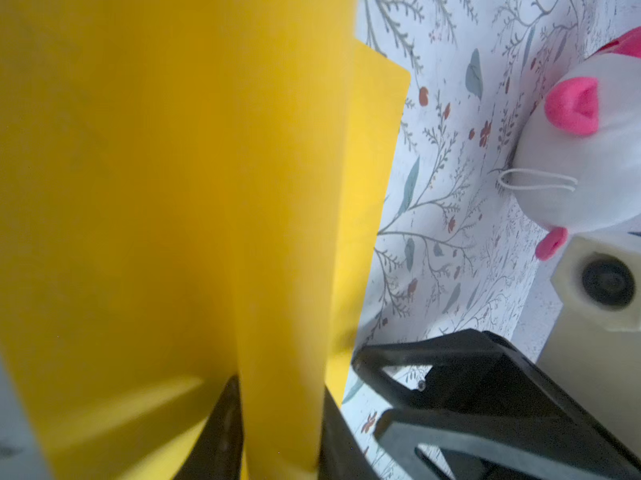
Operator: Less than 0.13 m between the lens and point (454, 251)? Answer yes or no.
Robot: no
Operator: Find the distance between point (568, 431) and the camera.
Robot: 0.125 m
Operator: does the camera sit more than 0.03 m from point (110, 328)
Answer yes or no.
Robot: yes
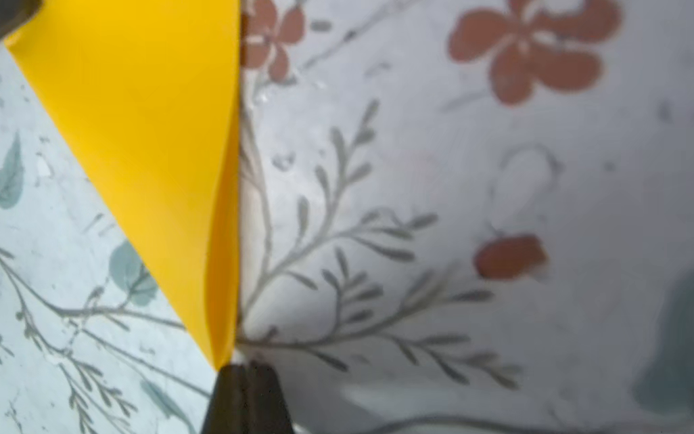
Operator: Less than 0.22 m between the lens and point (343, 340)? Answer yes or no.
Robot: yes
Operator: Find the distance between point (17, 120) and the camera.
Robot: 0.093 m
Operator: does the camera sit more than 0.2 m from point (352, 371)
Answer yes or no.
Robot: no
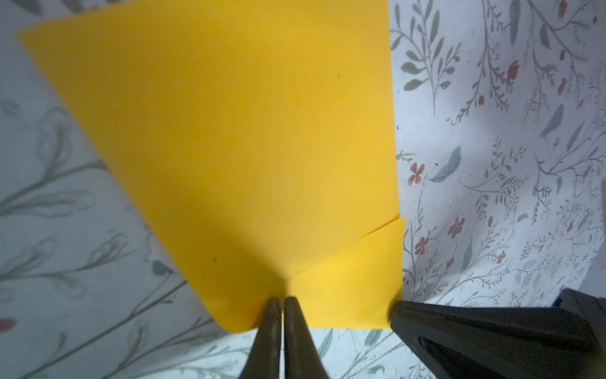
Operator: Less than 0.039 m between the lens and point (135, 220)? Answer yes or no.
Robot: no
Operator: Find the distance between point (233, 152) and the camera.
Robot: 0.069 m
Operator: does the camera sit more than 0.091 m from point (380, 367)
Answer yes or no.
Robot: yes
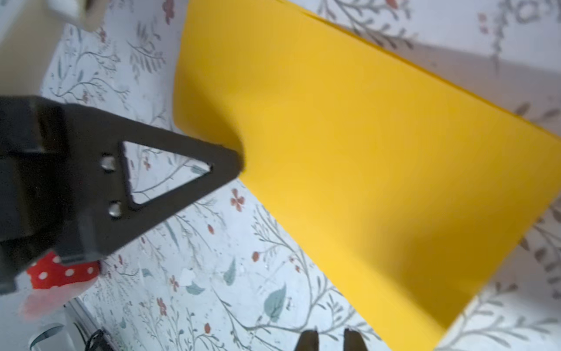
Operator: Less than 0.3 m between the lens and point (401, 69)? Answer yes or no.
Robot: yes
Operator: Find the distance between point (76, 273) and the camera.
Robot: 0.400 m
Operator: does the camera sit more than 0.08 m from point (257, 204)
Answer yes or no.
Robot: yes
